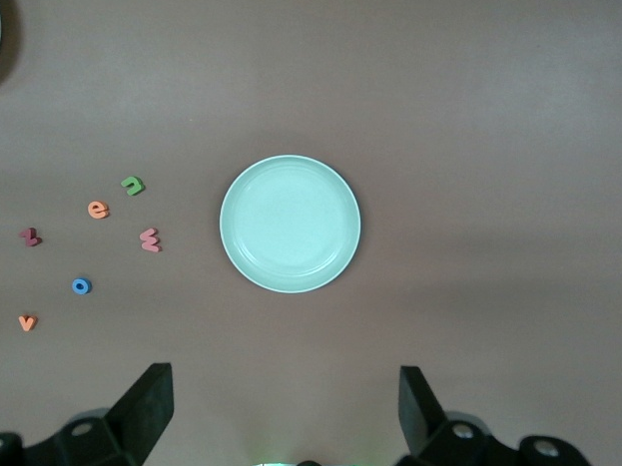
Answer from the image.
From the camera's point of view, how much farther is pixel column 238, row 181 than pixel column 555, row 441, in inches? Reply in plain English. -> The range offset of pixel column 238, row 181 beyond pixel column 555, row 441 is 17.1 inches.
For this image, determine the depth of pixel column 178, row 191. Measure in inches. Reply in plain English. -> From where the picture was taken, pixel column 178, row 191 is about 22.2 inches away.
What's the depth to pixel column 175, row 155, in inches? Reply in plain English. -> From the lens, pixel column 175, row 155 is about 21.8 inches away.
